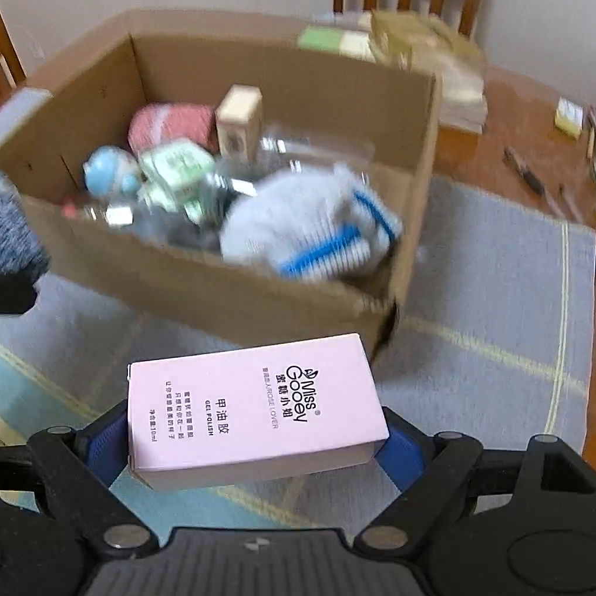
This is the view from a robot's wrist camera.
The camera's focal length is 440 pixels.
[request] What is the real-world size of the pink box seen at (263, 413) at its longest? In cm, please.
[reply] 7 centimetres
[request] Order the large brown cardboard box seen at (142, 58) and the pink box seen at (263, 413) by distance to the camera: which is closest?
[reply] the pink box
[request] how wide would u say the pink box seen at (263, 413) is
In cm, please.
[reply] 4 centimetres
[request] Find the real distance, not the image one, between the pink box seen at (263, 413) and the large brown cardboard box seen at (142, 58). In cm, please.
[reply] 38 centimetres
